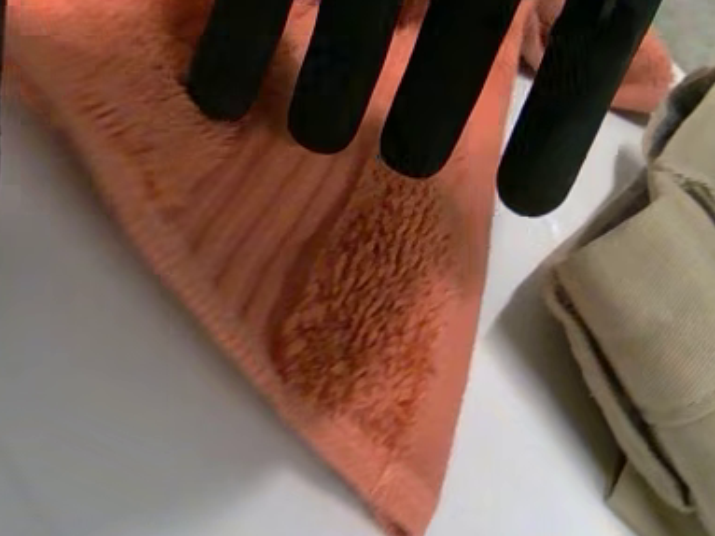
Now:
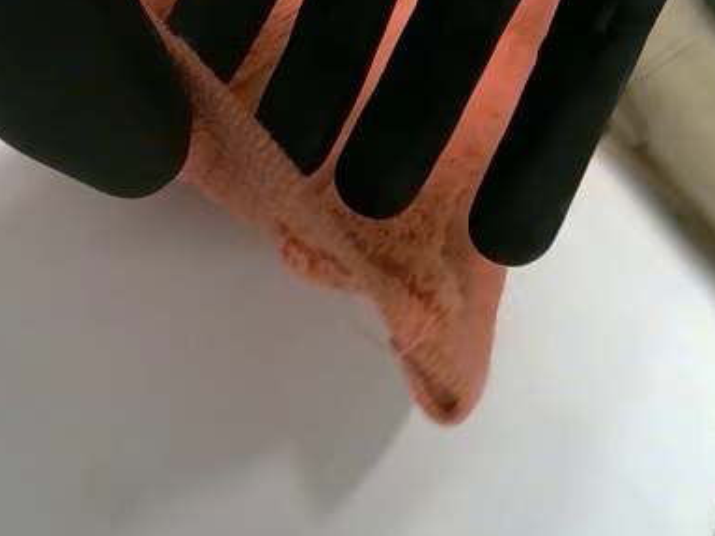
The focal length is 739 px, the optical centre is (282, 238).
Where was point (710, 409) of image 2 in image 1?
out of view
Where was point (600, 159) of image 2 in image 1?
[614, 531]
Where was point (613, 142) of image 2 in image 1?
[632, 496]
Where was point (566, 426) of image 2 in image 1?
out of view
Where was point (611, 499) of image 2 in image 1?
out of view
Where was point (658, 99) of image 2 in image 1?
out of view
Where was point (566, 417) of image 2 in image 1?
out of view
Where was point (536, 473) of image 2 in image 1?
out of view
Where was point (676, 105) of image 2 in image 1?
out of view
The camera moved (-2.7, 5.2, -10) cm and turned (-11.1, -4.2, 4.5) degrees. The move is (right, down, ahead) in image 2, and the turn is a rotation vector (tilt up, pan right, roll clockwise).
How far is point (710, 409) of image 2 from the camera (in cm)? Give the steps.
In image 1: out of view, so can't triangulate
Estimated depth ≈ 22.5 cm
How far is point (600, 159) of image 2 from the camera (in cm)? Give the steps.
In image 1: (614, 531)
Lens distortion: small
With the camera's turn undone = (614, 531) rotated by (11.1, 4.2, -4.5) degrees = (678, 355)
Shift in y = 355 − 159 = 196 px
Pixels from centre = 355 − 238 = 117 px
Depth = (focal length × move down − pixels from centre × move ahead) ÷ shift = (739 × 5.2 − 117 × (-10)) ÷ 196 = (3842.8 − (-1170)) ÷ 196 = 5012.8 ÷ 196 = 25.6 cm
